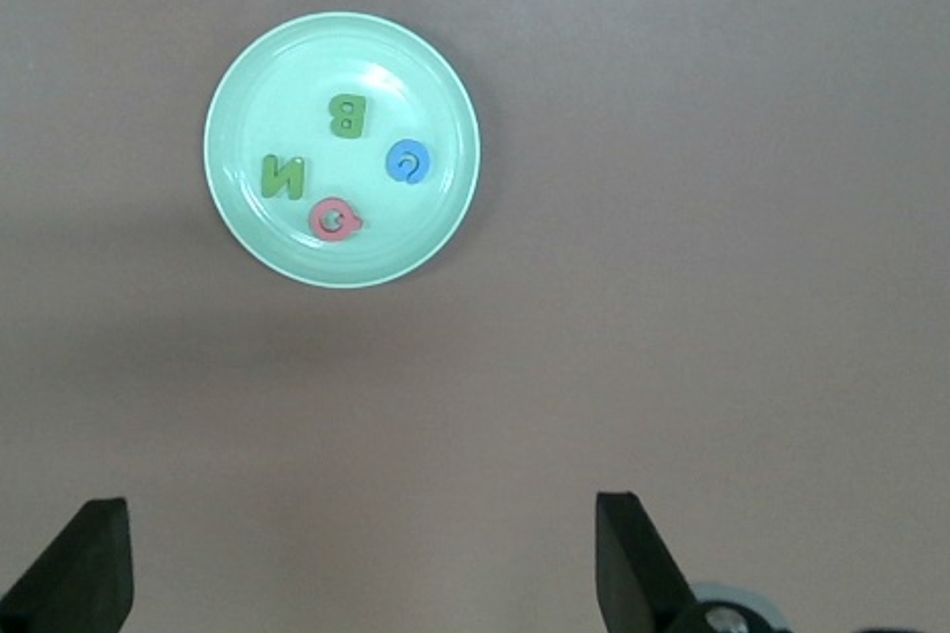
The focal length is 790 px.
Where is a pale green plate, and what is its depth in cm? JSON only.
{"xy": [238, 96], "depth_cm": 57.6}
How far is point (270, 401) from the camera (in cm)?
62.5
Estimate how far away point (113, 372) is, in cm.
62.2
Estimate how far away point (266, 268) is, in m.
0.61
